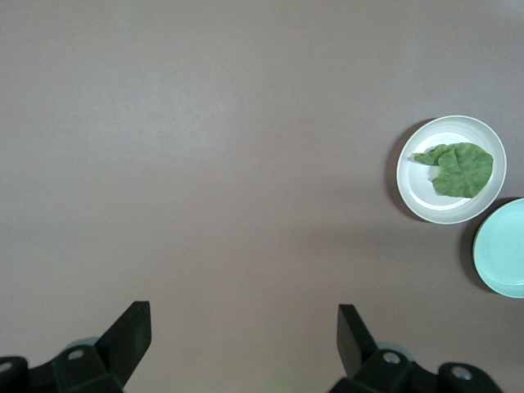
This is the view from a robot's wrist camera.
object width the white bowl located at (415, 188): 19.8 cm.
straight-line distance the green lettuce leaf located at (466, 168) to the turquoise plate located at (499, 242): 16.6 cm.
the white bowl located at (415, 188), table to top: 2.0 cm.
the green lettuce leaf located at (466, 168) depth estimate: 58.0 cm.
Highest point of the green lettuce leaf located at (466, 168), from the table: 2.3 cm.
